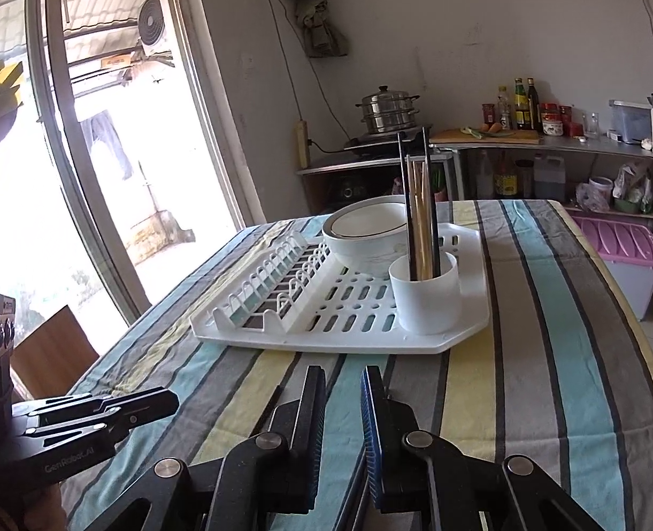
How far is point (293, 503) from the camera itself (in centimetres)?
6.1

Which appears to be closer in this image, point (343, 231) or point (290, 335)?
point (290, 335)

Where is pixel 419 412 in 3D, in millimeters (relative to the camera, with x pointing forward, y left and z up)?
(240, -75, -118)

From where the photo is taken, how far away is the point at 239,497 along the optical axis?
0.177 feet

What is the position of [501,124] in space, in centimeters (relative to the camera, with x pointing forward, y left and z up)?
(128.6, -80.5, 67.6)

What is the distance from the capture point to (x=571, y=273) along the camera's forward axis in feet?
1.092

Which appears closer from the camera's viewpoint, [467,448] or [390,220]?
[467,448]

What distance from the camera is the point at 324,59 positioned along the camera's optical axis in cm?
161.9

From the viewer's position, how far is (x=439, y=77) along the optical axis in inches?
54.73

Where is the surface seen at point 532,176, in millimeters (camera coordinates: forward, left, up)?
(1278, -948, 434)

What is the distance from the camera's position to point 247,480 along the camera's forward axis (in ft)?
0.195

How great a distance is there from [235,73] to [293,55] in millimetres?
402

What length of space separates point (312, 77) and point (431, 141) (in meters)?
0.791

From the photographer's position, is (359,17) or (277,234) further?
(359,17)

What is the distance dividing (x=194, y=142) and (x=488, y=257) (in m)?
1.357

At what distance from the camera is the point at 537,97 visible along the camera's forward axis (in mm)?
1145

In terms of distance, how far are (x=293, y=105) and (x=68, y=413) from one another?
5.136 feet

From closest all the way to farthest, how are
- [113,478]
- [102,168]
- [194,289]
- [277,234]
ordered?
[113,478] → [194,289] → [277,234] → [102,168]

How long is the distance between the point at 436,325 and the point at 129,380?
39.8 centimetres

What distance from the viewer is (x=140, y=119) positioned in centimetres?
255.5

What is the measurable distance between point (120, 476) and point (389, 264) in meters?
0.390

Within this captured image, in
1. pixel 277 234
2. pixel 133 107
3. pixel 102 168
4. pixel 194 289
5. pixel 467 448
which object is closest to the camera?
pixel 467 448

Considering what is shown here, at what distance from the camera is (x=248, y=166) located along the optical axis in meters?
1.320
